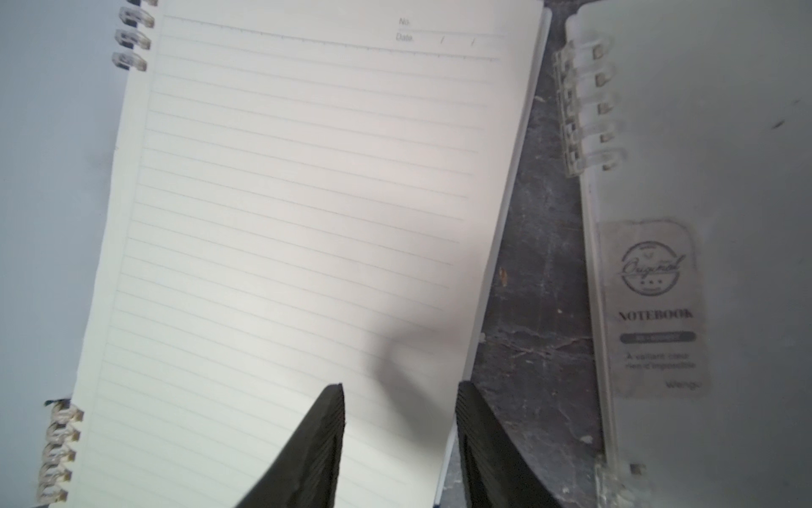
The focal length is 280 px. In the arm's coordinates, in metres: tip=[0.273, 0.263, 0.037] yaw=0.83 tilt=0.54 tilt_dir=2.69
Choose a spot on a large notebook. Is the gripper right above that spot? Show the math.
Large notebook: pixel (686, 98)
Spot straight below the gripper: (411, 378)
Gap right in the picture ≈ 0.100 m
Gap up in the picture ≈ 0.101 m
Picture right, in the arm's axes = (cos(yaw), sin(yaw)) = (cos(0.83), sin(0.83)) = (0.675, 0.738)
Picture up, in the arm's axes = (-sin(yaw), cos(yaw)) = (-0.738, 0.675)
Move = gap right × picture right + gap up × picture up = 0.100 × (0.675, 0.738) + 0.101 × (-0.738, 0.675) = (-0.007, 0.142) m
Goal = tip + move = (0.273, 0.263) + (-0.007, 0.142) = (0.266, 0.405) m
Length of the move = √((-0.007)² + 0.142²) = 0.142 m
Lined up (within 0.02 m)? 0.142 ≥ 0.02, so no
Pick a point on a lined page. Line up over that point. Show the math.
Lined page: pixel (317, 133)
Spot straight below the gripper: (411, 378)
Gap right in the picture ≈ -0.042 m
Gap up in the picture ≈ 0.099 m
Picture right, in the arm's axes = (cos(yaw), sin(yaw)) = (cos(0.83), sin(0.83)) = (0.675, 0.738)
Picture up, in the arm's axes = (-sin(yaw), cos(yaw)) = (-0.738, 0.675)
Move = gap right × picture right + gap up × picture up = -0.042 × (0.675, 0.738) + 0.099 × (-0.738, 0.675) = (-0.101, 0.036) m
Goal = tip + move = (0.273, 0.263) + (-0.101, 0.036) = (0.172, 0.299) m
Length of the move = √((-0.101)² + 0.036²) = 0.107 m
Already lined up (within 0.02 m)? 0.107 ≥ 0.02, so no
